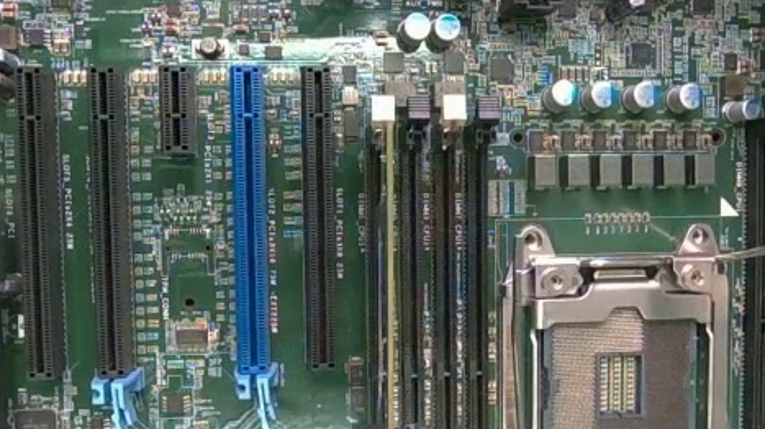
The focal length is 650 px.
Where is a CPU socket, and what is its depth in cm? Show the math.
Position in the image: (615, 364)
Endpoints: (502, 380), (729, 377)
Apparent span = sqrt((729 - 502)^2 + (380 - 377)^2) = 227 px
Real span: about 7.7 cm
Depth = focal length * real span / apparent span = 650 * 7.7 / 227 = 22.0 cm
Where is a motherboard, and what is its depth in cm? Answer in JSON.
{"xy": [316, 192], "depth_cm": 19.6}
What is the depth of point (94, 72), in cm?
18.6
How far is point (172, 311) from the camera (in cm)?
19.6
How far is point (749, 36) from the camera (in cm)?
20.8
